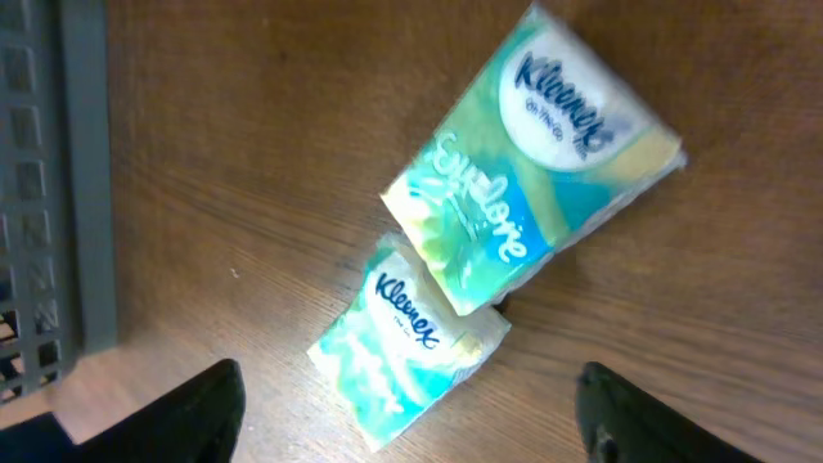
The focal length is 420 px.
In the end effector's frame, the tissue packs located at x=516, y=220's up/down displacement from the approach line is 2.7 centimeters up.
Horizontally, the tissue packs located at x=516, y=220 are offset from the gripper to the right.
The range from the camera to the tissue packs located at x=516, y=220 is 11.2 centimeters.
